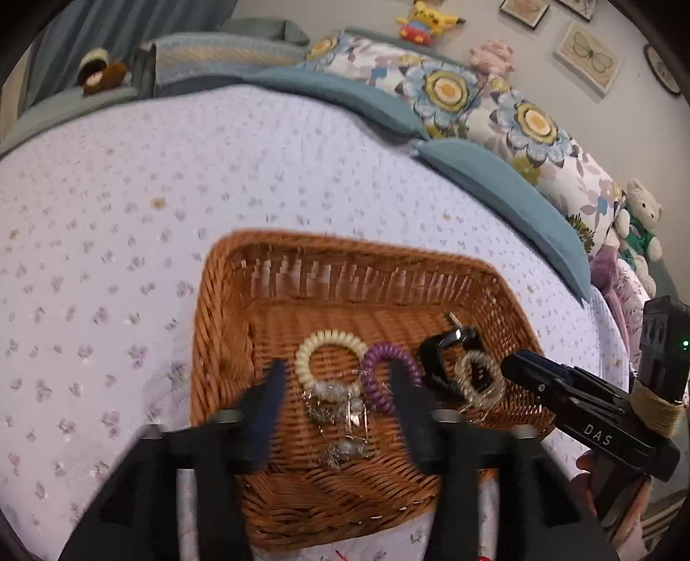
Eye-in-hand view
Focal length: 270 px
Let me know the depth of the black clip near (434, 358).
A) 5.9 centimeters
B) 18.4 centimeters
C) 10.4 centimeters
B)
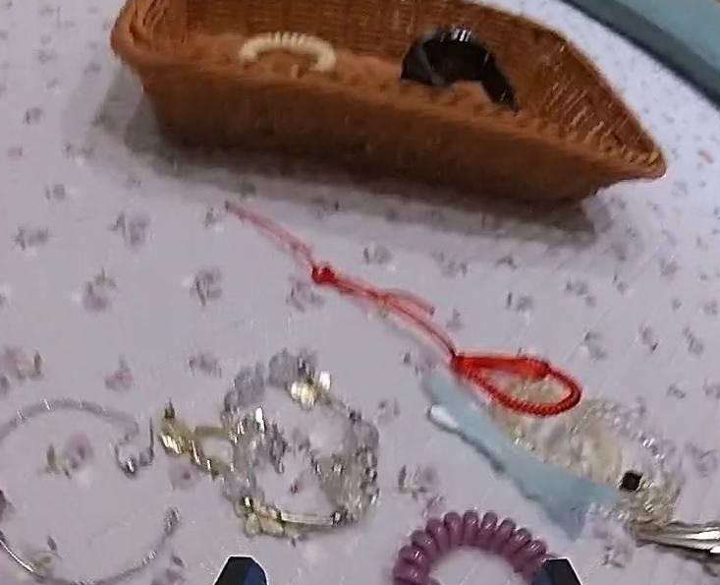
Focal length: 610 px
Let me know the depth of the spot at (114, 161).
A) 5.5 centimeters
B) 25.1 centimeters
C) 11.7 centimeters
B)
